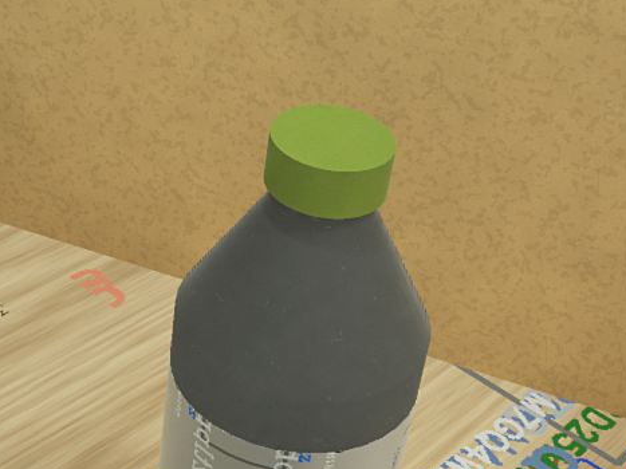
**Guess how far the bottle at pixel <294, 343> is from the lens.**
About 328 mm

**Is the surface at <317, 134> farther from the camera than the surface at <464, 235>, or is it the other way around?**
The surface at <464, 235>

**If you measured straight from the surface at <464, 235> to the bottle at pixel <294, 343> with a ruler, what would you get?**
About 192 mm

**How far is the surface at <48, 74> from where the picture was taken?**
About 530 mm

